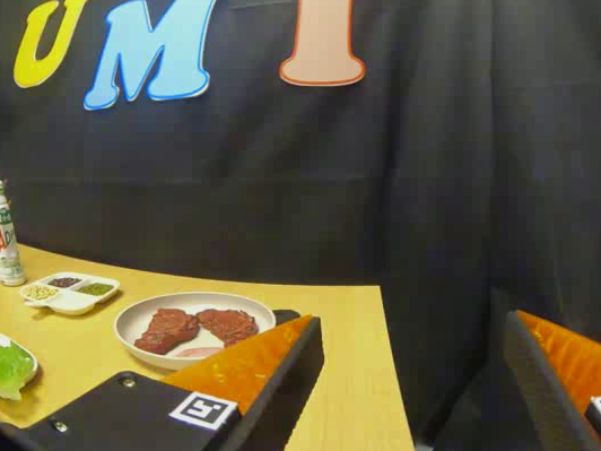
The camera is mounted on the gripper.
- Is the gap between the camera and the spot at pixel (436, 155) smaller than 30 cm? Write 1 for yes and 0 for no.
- 0
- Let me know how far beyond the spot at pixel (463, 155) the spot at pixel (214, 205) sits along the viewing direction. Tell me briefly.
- 13.8 cm, approximately.
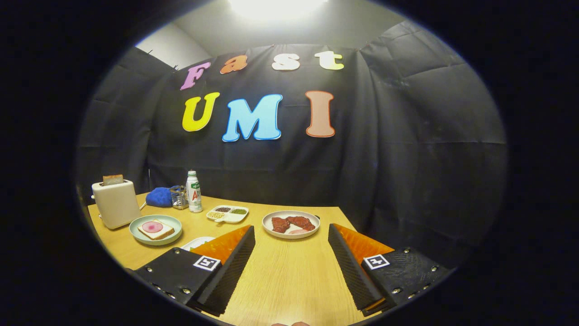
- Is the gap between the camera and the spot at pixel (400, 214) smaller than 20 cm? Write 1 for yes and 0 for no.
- 0
